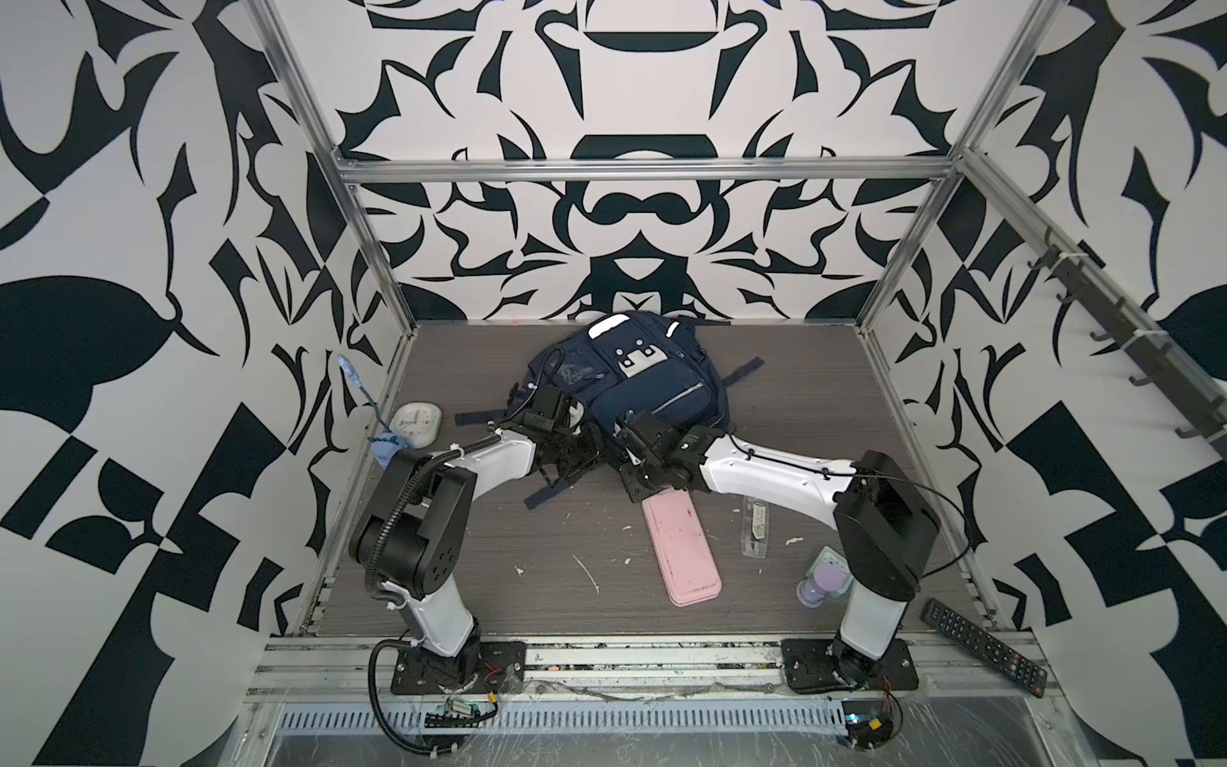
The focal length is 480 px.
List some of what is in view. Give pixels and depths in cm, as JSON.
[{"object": "black remote control", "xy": [965, 633], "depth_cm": 77.7}, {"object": "small green circuit board", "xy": [868, 724], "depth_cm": 71.6}, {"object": "white slotted cable duct", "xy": [763, 714], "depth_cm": 72.3}, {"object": "white round alarm clock", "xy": [420, 423], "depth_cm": 101.1}, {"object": "clear plastic pen box", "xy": [755, 513], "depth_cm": 90.6}]
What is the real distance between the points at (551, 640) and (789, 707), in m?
0.375
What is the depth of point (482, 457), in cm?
57.8
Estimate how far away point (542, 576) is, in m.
0.853
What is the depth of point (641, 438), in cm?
69.8
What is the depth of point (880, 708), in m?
0.729
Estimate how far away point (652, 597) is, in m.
0.826
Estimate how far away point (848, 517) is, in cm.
46.5
